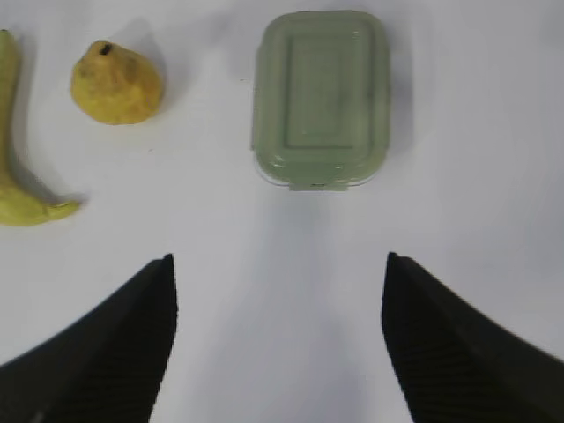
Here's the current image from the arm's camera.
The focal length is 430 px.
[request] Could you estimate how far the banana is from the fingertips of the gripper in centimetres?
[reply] 33.1
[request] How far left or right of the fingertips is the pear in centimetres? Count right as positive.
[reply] -12.4
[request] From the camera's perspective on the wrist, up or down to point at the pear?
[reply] up
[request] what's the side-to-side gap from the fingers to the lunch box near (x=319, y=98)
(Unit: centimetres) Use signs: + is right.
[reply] +3.5
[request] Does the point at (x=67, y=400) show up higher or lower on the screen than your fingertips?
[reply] lower
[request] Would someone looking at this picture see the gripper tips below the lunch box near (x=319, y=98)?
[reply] yes
